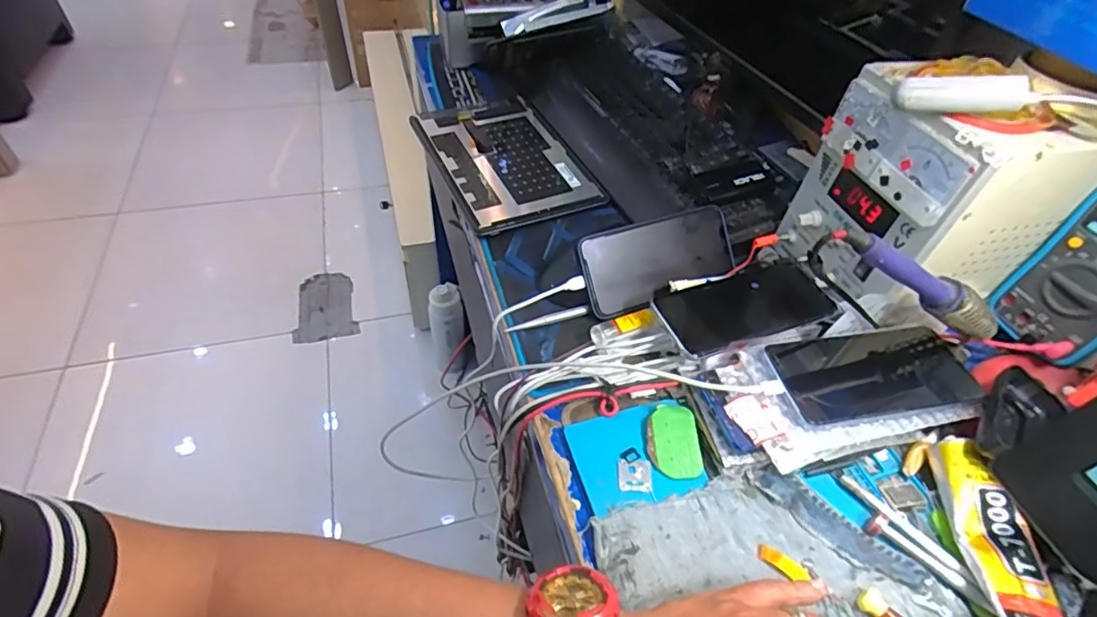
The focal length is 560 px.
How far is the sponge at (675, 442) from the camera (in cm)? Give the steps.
Edges: (675, 403), (675, 480)
Real span across the line of sight ~ 6.0 cm
Span in pixels = 480 - 403 = 77 px
Distance = focal length * real span / span in pixels = 560 * 6.0 / 77 = 43.6 cm
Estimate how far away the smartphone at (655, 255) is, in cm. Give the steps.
Edges: (584, 281), (730, 244)
Real span across the line of sight ~ 14.7 cm
Span in pixels = sqrt((730 - 584)**2 + (281 - 244)**2) = 151 px
Distance = focal length * real span / span in pixels = 560 * 14.7 / 151 = 54.5 cm
